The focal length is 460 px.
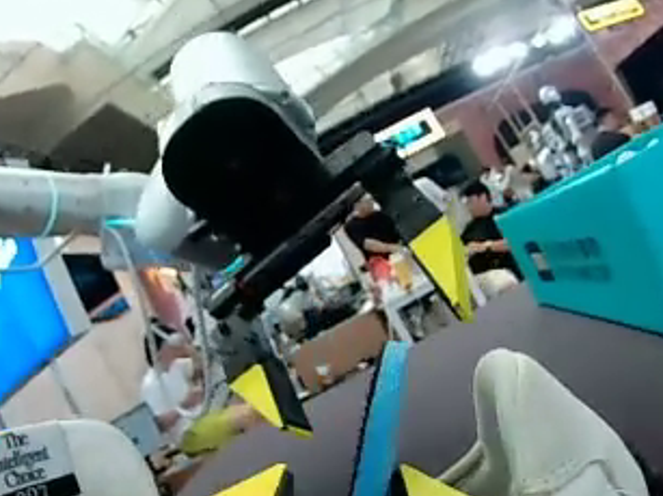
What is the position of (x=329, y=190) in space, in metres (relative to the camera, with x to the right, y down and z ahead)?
(-0.001, -0.031, 0.244)

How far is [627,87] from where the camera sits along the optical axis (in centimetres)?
463.9

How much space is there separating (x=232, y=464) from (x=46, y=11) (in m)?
4.689

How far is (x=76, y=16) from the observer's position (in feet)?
12.162

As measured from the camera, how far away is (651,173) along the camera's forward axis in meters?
0.270

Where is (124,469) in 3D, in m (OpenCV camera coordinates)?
(-0.072, 0.073, 0.130)

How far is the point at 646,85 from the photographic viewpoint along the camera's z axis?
4.403 metres

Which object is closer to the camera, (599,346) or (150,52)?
(599,346)

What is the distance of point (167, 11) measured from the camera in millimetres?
4448

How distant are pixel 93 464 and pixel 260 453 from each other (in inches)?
22.99

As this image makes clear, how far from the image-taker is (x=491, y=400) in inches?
4.47

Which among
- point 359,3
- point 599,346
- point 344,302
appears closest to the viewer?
point 599,346

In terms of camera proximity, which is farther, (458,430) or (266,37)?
(266,37)

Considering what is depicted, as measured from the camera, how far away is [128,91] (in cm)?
499.7

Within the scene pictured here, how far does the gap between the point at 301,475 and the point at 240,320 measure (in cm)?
32.4

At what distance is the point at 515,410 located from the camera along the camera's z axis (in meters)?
0.102

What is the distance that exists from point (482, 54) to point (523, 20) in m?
0.860
